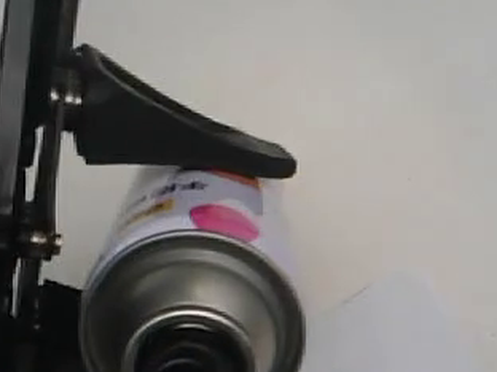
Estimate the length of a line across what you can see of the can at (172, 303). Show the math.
Actual size ≈ 5.4 cm
Edge pixels: (83, 303), (298, 303)
Size in the image = 298 - 83 = 215 px
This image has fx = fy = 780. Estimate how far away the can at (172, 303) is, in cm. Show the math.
Distance from the camera = focal length · actual size / size in the image = 780 · 5.4 / 215 = 19.6 cm
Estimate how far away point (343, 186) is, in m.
0.447
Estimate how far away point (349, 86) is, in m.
0.491
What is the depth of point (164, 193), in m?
0.219
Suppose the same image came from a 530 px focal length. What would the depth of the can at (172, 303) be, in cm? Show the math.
Distance from the camera = focal length · actual size / size in the image = 530 · 5.4 / 215 = 13.3 cm
